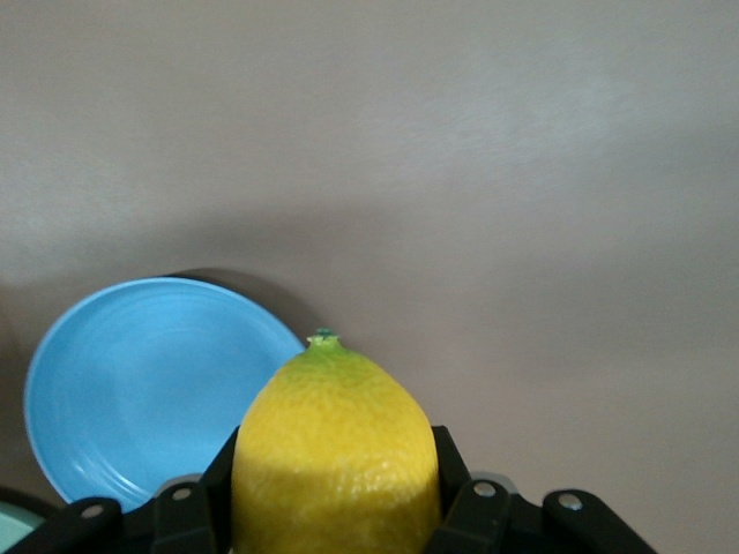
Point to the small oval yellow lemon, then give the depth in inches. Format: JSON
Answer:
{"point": [336, 456], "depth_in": 4.1}
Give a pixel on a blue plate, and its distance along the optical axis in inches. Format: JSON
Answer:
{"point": [151, 387], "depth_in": 12.0}
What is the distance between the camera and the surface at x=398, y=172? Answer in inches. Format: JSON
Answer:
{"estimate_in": 11.3}
